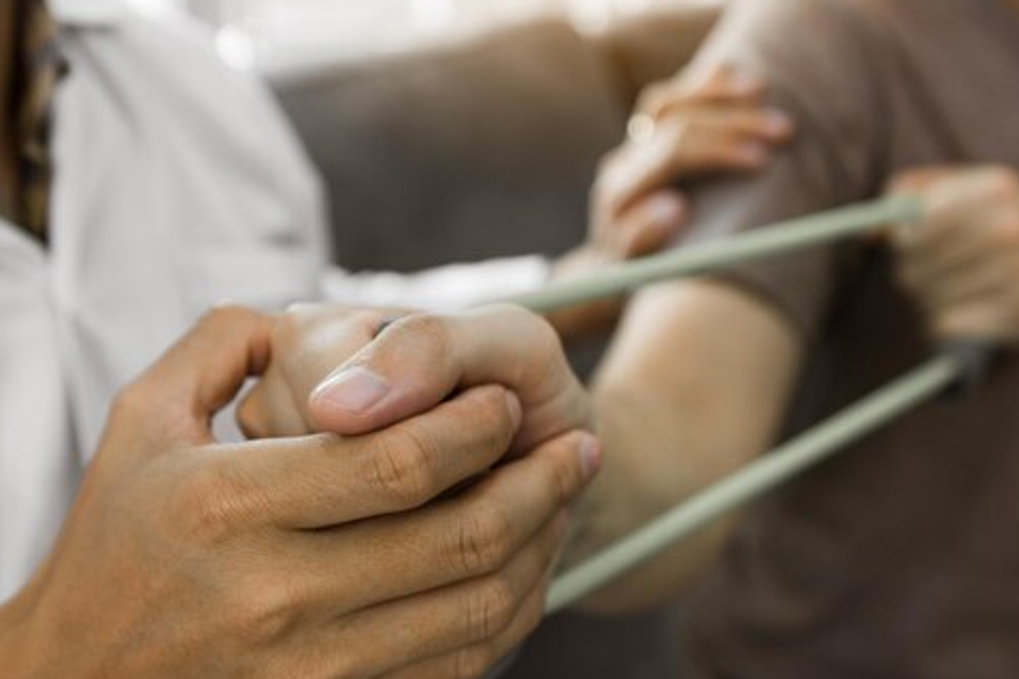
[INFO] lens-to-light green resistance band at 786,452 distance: 93.3 centimetres
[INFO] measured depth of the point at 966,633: 113.1 centimetres
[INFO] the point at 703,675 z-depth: 120.2 centimetres
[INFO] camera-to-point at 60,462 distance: 91.0 centimetres
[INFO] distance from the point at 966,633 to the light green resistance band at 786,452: 25.7 centimetres
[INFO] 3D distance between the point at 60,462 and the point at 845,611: 46.2 centimetres
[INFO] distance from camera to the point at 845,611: 114.8 centimetres
